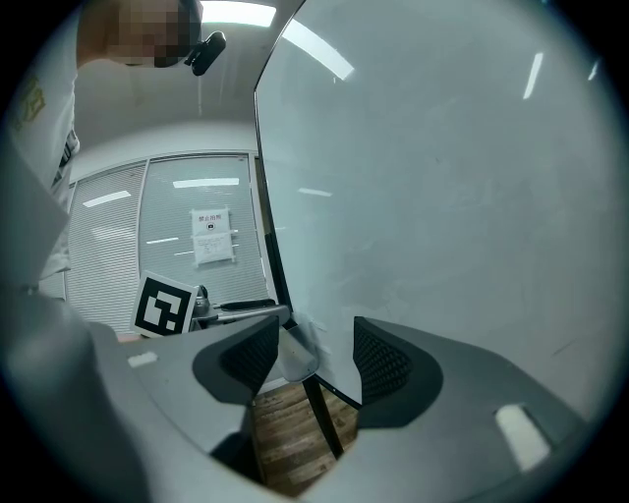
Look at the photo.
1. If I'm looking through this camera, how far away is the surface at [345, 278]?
0.159 meters
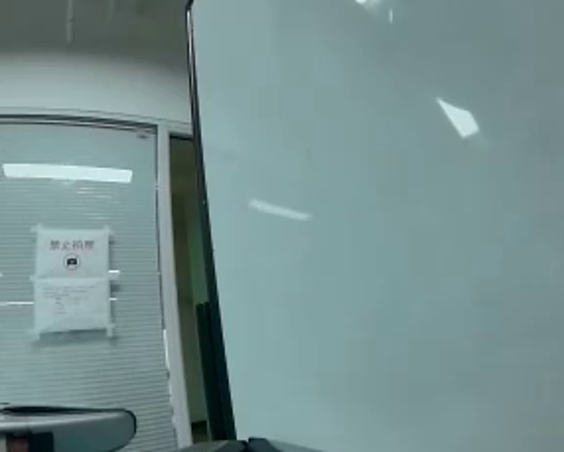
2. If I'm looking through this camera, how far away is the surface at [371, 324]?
0.156 meters
